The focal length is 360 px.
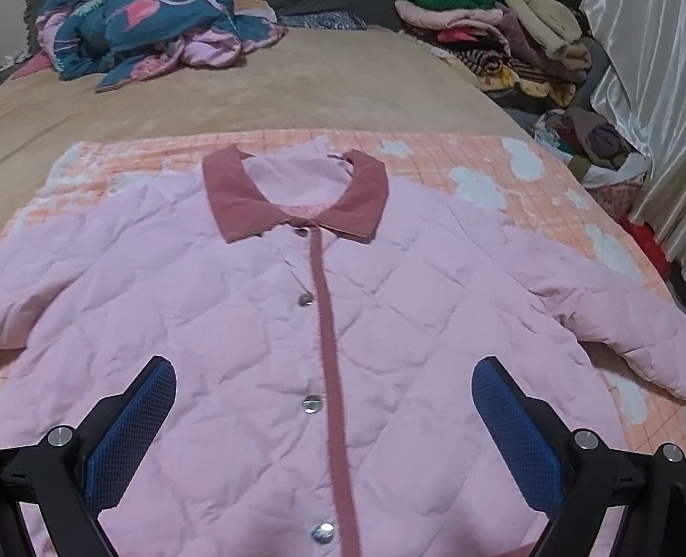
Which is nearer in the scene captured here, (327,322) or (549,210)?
(327,322)

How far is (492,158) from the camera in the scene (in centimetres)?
62.6

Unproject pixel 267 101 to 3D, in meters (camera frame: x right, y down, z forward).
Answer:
(-0.158, -0.376, 0.694)

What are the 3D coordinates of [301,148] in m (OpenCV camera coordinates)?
(-0.058, -0.185, 0.490)

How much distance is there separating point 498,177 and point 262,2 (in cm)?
153.0

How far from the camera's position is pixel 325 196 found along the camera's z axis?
0.429 meters

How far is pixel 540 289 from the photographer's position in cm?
34.3

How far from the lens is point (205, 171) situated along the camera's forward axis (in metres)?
0.406

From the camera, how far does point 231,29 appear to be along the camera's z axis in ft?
2.658

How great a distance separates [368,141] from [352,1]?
1.424m

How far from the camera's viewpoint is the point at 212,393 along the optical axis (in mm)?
248

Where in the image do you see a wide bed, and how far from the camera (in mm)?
[262, 88], 748 mm

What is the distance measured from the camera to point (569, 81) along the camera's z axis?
4.282 feet

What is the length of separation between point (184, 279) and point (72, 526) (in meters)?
0.305

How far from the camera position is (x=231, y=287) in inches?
12.71

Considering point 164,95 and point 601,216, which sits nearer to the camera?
point 601,216

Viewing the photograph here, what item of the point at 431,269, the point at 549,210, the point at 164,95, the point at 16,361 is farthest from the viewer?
the point at 164,95

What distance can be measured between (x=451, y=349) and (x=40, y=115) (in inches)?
42.90
